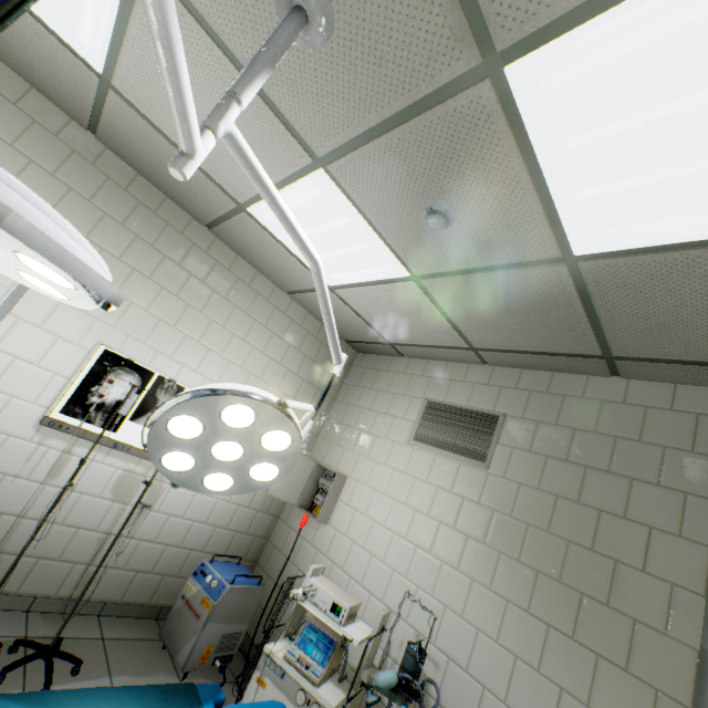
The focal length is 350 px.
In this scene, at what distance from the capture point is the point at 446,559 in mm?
2686

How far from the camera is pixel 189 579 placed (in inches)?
118

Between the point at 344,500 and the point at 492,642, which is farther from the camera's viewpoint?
the point at 344,500

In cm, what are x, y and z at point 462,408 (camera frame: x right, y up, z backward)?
(100, -50, -324)

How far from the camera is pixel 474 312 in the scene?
262 cm

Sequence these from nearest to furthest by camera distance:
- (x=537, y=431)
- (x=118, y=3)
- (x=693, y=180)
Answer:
(x=693, y=180) → (x=118, y=3) → (x=537, y=431)

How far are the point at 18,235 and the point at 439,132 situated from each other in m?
1.48

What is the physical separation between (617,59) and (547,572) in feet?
8.58

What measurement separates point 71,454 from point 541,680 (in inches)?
139

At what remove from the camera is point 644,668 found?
181 centimetres

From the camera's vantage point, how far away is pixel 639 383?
8.10ft

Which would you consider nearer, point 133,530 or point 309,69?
point 309,69

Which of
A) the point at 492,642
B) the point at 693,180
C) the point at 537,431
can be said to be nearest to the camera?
the point at 693,180

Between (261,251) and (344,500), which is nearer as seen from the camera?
(261,251)

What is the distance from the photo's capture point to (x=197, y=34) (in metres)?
1.58

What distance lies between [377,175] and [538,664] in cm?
292

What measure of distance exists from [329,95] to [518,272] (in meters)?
1.34

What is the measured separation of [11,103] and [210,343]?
6.95ft

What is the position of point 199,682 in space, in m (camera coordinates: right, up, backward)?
(-1.20, -2.55, -2.75)

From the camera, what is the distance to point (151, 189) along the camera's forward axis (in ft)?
9.82

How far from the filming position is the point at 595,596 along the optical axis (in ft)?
6.77

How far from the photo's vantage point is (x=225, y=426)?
1.40 metres

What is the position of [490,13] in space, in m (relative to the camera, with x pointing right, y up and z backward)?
(0.42, 1.05, -1.09)
